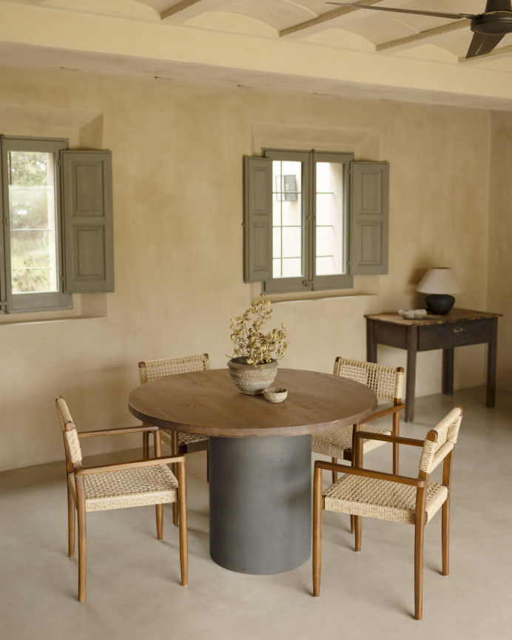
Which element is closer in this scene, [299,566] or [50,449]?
[299,566]

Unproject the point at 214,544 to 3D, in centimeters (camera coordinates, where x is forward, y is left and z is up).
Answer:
(364, 21, -115)

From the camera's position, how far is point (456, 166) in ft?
23.0

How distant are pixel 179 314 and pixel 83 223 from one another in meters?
1.03

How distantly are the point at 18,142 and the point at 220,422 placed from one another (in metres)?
2.92

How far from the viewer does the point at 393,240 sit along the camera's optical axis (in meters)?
6.73

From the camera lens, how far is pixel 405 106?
6625mm

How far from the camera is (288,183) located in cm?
624

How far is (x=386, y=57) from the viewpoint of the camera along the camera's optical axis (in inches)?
215

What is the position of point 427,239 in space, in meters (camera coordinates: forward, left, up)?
(6.93, -1.67, 0.79)

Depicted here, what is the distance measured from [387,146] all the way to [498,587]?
14.1ft

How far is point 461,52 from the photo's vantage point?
5695 millimetres

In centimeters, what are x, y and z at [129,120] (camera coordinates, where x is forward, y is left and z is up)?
(529, 95, 148)

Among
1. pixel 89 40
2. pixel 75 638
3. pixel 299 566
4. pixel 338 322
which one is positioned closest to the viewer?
pixel 75 638

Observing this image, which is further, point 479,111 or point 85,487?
point 479,111

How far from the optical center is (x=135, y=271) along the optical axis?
543cm

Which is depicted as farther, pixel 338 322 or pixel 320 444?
pixel 338 322

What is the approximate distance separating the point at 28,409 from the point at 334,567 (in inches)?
103

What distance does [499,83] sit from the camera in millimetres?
6090

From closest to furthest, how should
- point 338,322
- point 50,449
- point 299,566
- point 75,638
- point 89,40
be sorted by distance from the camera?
point 75,638 → point 299,566 → point 89,40 → point 50,449 → point 338,322

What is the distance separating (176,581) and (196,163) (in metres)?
3.29

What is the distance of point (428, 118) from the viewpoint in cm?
678

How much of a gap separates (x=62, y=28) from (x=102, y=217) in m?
1.44
